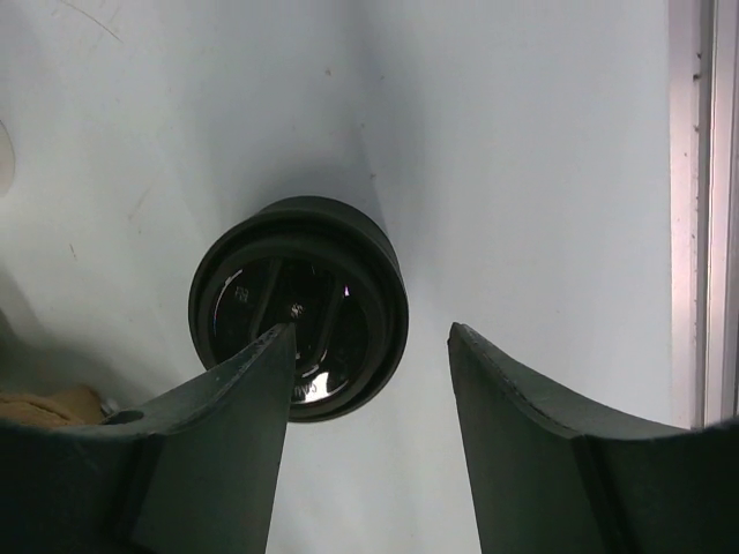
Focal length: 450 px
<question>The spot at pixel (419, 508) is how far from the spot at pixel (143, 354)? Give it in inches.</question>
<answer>8 inches</answer>
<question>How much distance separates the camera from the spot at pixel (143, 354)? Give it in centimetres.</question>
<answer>25 centimetres</answer>
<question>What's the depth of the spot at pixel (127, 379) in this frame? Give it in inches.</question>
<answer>10 inches</answer>
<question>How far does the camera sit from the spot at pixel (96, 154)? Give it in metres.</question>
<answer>0.21 metres</answer>
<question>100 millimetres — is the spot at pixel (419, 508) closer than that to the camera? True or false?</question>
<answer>false</answer>
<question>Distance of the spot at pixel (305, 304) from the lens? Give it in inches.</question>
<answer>7 inches</answer>
